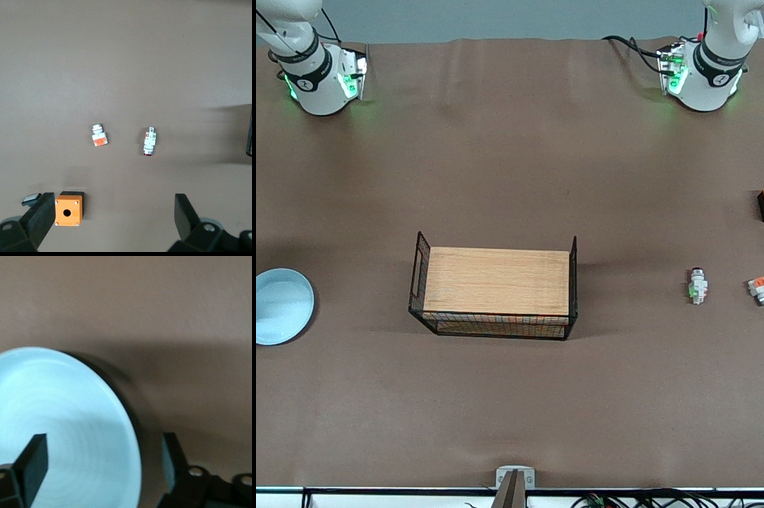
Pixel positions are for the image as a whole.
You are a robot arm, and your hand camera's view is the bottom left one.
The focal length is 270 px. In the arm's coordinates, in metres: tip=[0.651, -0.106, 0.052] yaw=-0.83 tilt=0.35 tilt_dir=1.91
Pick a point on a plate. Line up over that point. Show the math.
Plate: pixel (40, 417)
Spot straight below the gripper: (128, 422)
Gap right in the picture ≈ -0.086 m
Gap up in the picture ≈ -0.004 m
Picture right, in the arm's axes = (cos(yaw), sin(yaw)) = (cos(-0.83), sin(-0.83)) = (0.675, -0.738)
Picture up, in the arm's axes = (-sin(yaw), cos(yaw)) = (0.738, 0.675)
Move = gap right * picture right + gap up * picture up = -0.086 * (0.675, -0.738) + (-0.004) * (0.738, 0.675) = (-0.061, 0.061) m
Target = tip + move = (0.651, -0.106) + (-0.061, 0.061) = (0.590, -0.045) m
Distance to move = sqrt((-0.061)^2 + 0.061^2) = 0.086 m
Lined up already (within 0.02 m)? 0.086 >= 0.02, so no
